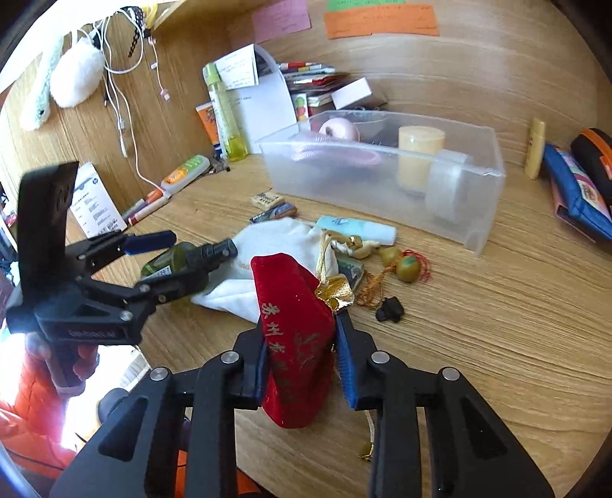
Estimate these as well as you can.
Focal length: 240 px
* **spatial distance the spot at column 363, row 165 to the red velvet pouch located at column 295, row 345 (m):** 0.163
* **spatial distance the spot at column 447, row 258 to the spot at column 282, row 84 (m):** 0.347
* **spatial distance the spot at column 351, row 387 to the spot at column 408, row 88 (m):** 0.448
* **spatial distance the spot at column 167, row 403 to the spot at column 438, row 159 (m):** 0.201
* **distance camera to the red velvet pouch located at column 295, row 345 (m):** 0.088
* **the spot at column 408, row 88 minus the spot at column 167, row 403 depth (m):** 0.256
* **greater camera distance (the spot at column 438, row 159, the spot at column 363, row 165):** spot at column 363, row 165
